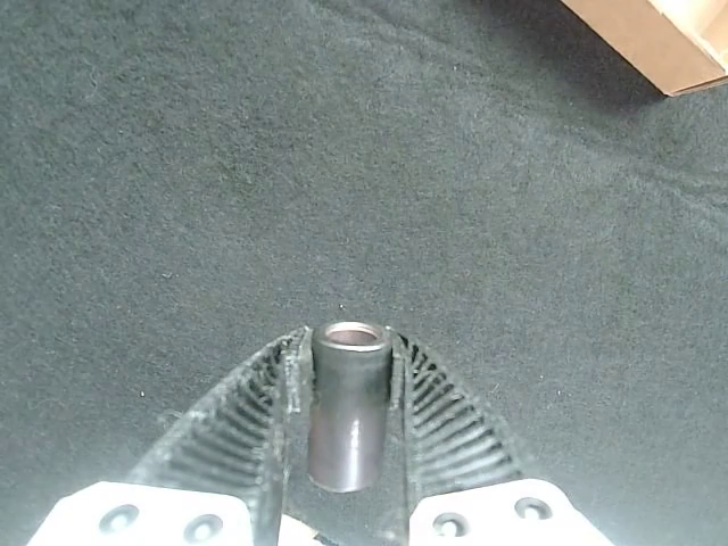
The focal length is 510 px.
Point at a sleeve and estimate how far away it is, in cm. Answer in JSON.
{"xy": [349, 398], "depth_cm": 12.1}
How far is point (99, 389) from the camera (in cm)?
21.7
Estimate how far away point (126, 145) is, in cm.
21.4
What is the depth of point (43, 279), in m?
0.213
